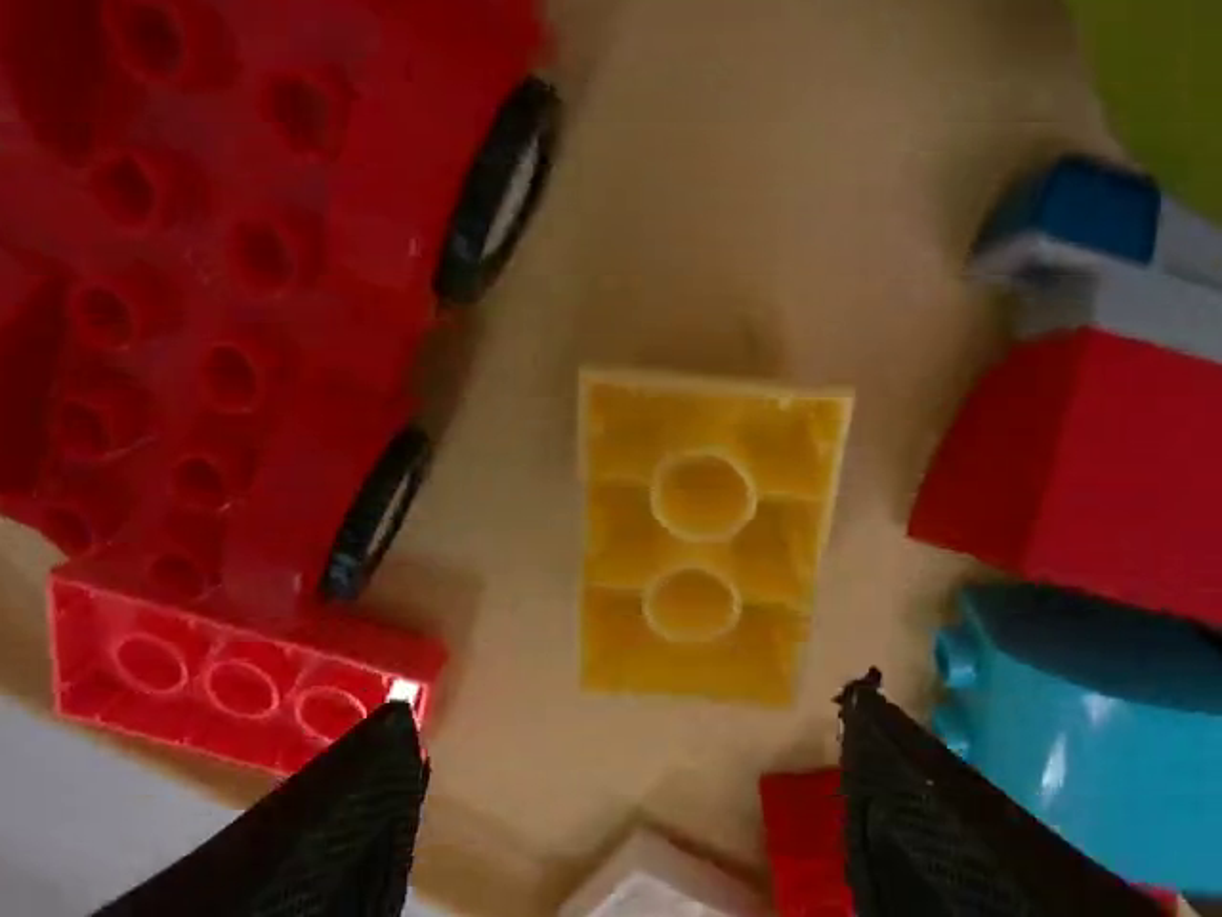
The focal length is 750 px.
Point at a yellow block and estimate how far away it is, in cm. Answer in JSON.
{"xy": [711, 476], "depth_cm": 9.7}
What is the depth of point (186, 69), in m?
0.07
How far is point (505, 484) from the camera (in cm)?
12.3
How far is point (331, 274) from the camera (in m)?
0.08
